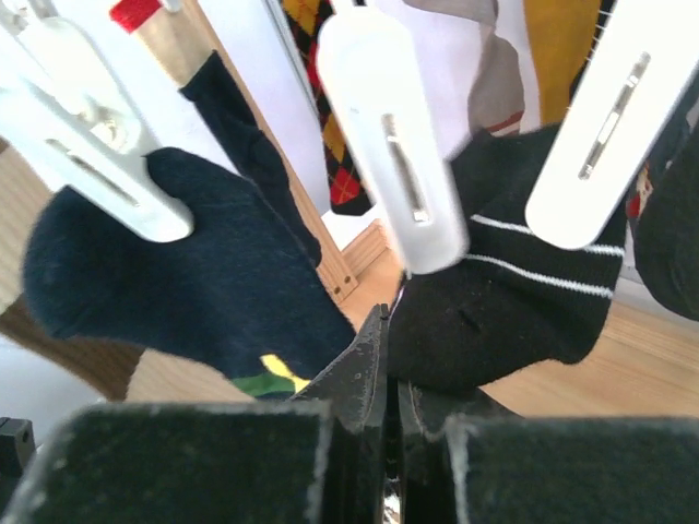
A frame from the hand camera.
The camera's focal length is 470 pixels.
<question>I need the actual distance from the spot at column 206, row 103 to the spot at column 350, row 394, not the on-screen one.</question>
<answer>12 inches</answer>
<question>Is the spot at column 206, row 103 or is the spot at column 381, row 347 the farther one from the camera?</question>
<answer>the spot at column 206, row 103</answer>
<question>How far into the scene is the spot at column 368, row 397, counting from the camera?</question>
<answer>3 inches</answer>
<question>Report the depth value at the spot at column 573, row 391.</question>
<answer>18 inches</answer>
